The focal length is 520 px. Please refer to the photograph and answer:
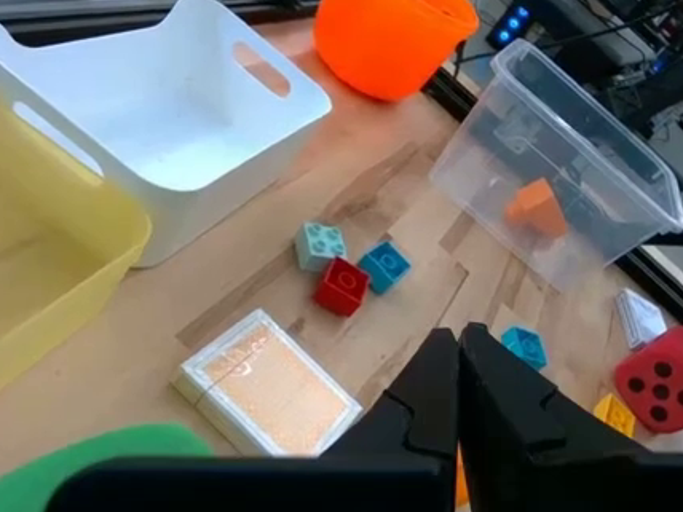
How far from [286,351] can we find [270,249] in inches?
3.86

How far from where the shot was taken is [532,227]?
1.777 feet

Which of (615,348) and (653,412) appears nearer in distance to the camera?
(653,412)

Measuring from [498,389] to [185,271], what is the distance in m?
0.299

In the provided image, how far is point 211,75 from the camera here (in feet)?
1.447

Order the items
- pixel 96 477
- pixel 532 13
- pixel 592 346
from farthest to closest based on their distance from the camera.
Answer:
1. pixel 532 13
2. pixel 592 346
3. pixel 96 477

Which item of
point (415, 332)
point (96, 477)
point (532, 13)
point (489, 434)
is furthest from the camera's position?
point (532, 13)

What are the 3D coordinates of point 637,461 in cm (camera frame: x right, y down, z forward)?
(2.1, 1.5, 3.4)

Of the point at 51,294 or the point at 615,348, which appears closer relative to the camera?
the point at 51,294

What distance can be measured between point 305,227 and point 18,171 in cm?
18.0

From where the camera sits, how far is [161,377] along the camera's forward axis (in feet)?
0.972

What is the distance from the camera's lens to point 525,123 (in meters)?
0.487

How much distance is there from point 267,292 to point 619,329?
45.2 centimetres

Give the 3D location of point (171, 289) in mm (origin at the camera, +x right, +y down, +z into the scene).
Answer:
(-103, 21, 333)

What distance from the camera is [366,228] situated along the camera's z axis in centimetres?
46.8

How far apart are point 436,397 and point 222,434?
24.3 cm

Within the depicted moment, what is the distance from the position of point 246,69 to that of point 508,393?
420mm

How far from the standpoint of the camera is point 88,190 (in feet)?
0.926

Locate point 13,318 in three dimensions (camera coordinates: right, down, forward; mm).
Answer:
(-163, 31, 278)

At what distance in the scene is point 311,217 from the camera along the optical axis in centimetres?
44.0

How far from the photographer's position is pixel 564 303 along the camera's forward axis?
1.838ft

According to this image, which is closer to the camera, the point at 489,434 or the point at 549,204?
the point at 489,434

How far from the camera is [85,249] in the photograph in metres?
0.315
